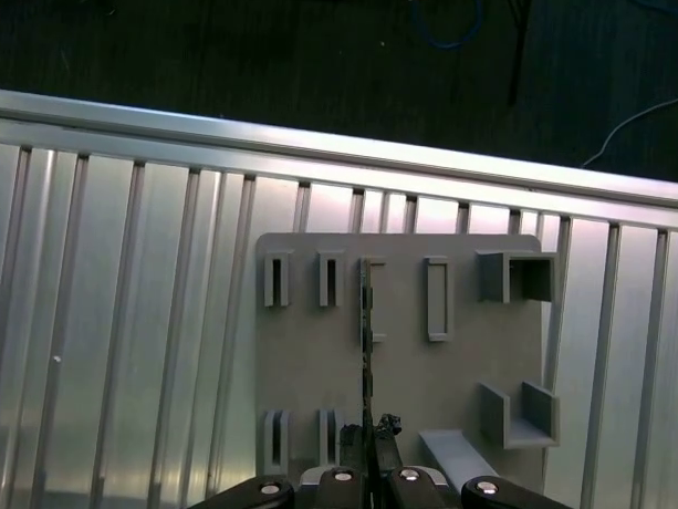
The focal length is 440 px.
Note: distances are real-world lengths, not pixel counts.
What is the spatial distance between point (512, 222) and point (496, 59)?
3.404 ft

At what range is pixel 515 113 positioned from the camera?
1184 mm

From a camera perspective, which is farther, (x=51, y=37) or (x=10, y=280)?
(x=51, y=37)

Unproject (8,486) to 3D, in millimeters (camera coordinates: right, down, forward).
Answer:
(-228, 160, 297)

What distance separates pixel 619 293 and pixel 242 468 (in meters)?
0.309

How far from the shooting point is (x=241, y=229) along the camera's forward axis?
12.47 inches

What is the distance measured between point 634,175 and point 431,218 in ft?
3.869

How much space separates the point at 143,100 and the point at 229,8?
1.071 feet

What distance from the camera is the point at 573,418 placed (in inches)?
12.82

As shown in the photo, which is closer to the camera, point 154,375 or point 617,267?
point 154,375

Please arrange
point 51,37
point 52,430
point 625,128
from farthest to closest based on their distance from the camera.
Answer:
point 625,128 > point 51,37 > point 52,430

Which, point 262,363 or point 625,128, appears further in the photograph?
point 625,128

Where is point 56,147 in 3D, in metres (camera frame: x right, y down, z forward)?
(-0.198, -0.075, 0.306)

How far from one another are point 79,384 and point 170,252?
11.2 centimetres

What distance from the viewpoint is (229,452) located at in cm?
30.8

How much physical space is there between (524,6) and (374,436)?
1207mm

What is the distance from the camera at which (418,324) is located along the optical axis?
313mm

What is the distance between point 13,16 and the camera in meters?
1.116

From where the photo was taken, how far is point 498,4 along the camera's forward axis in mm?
1195

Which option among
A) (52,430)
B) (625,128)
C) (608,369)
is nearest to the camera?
(52,430)

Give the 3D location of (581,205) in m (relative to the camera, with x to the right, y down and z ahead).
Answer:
(0.184, -0.037, 0.331)

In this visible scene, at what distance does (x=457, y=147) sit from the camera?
3.825 feet

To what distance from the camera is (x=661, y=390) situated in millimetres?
331
